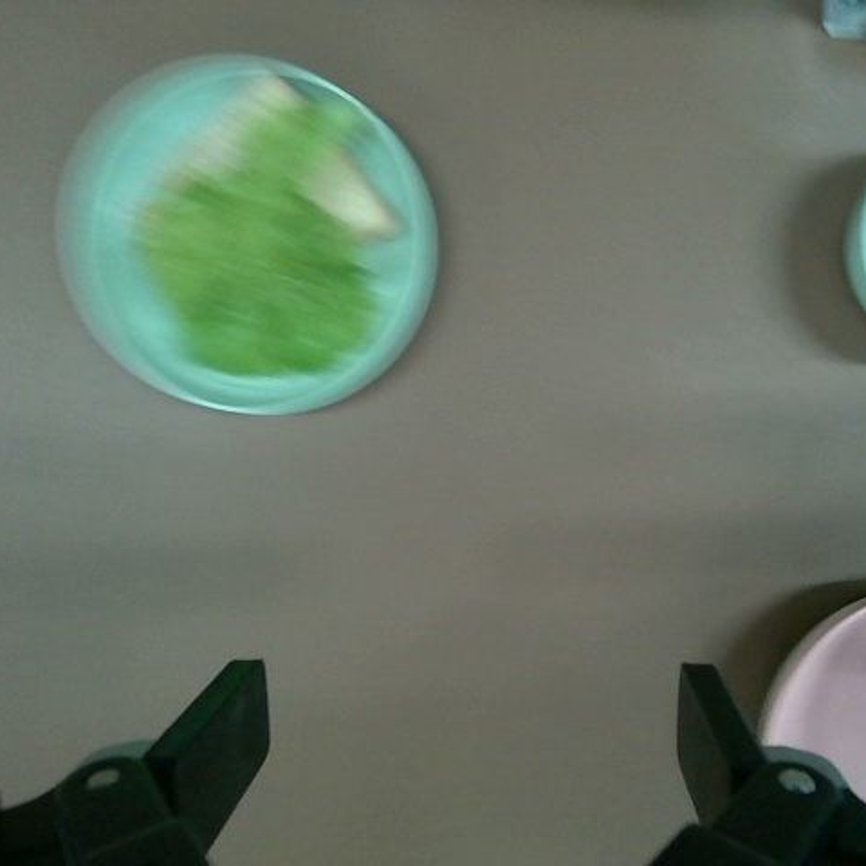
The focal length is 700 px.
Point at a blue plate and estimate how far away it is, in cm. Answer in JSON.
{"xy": [139, 134], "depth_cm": 39.2}
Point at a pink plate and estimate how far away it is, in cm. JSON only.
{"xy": [848, 693], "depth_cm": 43.6}
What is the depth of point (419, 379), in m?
0.43
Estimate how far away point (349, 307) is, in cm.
40.1
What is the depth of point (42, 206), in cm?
40.7
